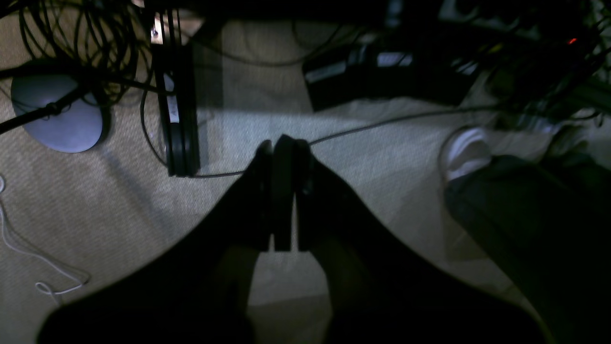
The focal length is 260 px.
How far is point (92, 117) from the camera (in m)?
0.519
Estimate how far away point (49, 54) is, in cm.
45.9
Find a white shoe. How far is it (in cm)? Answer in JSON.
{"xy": [466, 152], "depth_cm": 61.1}
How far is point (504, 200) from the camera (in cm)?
54.7
